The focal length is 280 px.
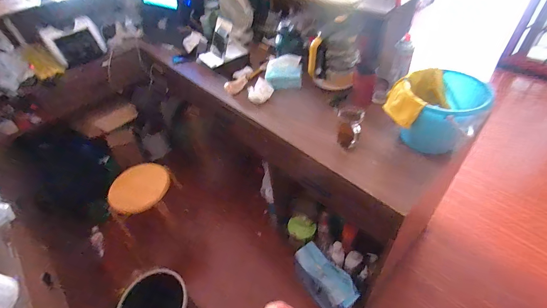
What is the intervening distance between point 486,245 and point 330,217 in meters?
1.425

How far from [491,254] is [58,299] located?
7.859ft

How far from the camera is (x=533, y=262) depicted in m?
1.692

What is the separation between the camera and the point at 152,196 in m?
1.461

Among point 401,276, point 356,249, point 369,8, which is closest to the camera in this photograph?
point 369,8

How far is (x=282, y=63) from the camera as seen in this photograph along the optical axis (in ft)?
3.763

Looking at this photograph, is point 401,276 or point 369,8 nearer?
point 369,8

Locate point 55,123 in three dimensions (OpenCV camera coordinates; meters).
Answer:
(-1.232, -0.171, 1.596)

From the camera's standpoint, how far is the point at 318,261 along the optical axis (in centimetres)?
123.5

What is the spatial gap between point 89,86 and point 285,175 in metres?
1.274

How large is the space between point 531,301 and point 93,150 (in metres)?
2.734

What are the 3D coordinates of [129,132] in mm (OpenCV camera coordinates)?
(-952, -143, 1862)

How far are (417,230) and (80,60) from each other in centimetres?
203.5

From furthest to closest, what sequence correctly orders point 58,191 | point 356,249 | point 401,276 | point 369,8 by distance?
point 58,191
point 401,276
point 356,249
point 369,8

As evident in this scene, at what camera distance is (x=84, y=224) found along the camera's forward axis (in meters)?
1.789

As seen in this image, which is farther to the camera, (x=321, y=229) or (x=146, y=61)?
(x=146, y=61)

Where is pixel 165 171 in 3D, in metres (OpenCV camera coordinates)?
(-0.578, 0.092, 1.507)

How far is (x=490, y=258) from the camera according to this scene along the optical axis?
1919mm

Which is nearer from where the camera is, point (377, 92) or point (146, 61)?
point (377, 92)

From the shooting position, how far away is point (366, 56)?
3.465 feet

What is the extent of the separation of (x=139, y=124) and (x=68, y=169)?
48.5cm

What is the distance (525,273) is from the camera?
1.695 metres

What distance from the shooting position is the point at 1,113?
1.405m
